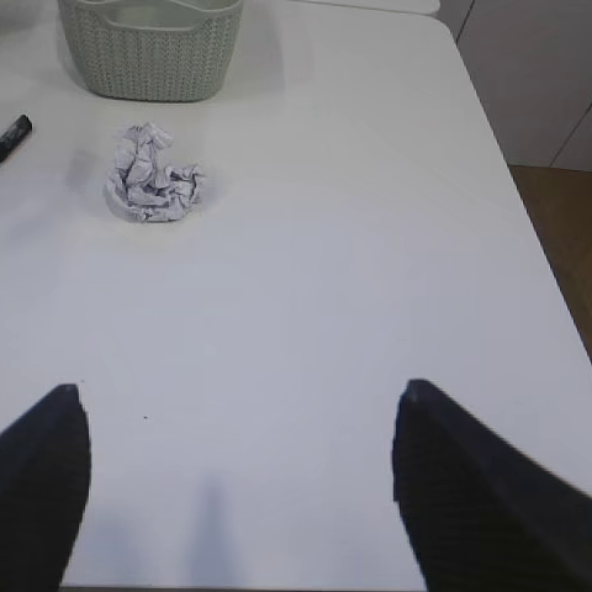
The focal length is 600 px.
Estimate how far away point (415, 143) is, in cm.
53.7
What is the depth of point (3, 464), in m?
0.09
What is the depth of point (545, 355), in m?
0.41
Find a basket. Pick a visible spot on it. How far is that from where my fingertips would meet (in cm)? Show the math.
Where the fingertips would meet: at (239, 399), depth: about 12.1 cm
Basket: at (139, 49), depth: about 48.0 cm
Forward = object depth - fingertip depth = 48.0 - 12.1 = 35.9 cm
Right of the fingertips: about -8.2 cm
Down from the fingertips: about -20.1 cm
Total distance = sqrt(forward^2 + right^2 + down^2) = sqrt(35.9^2 + (-8.2)^2 + (-20.1)^2) = 42.0 cm
